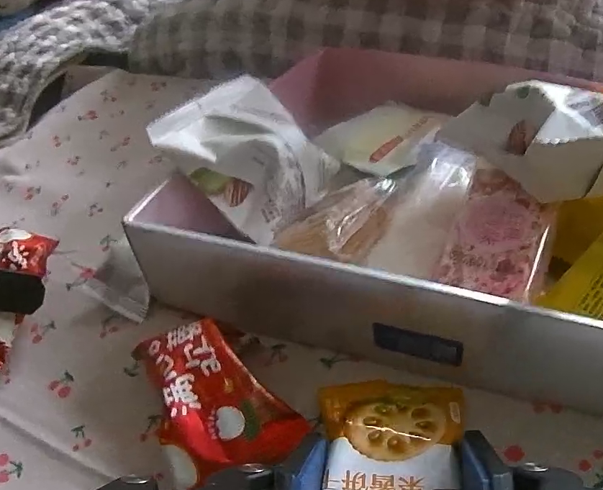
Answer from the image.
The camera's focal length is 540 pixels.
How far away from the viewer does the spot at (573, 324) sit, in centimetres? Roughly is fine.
14 cm
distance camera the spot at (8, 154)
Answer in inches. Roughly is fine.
15 in
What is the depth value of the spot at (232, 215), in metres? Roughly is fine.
0.25 m
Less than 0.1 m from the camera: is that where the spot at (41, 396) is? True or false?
false
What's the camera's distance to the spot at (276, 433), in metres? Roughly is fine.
0.17 m
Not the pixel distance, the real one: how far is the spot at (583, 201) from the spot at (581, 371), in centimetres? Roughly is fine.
7 cm
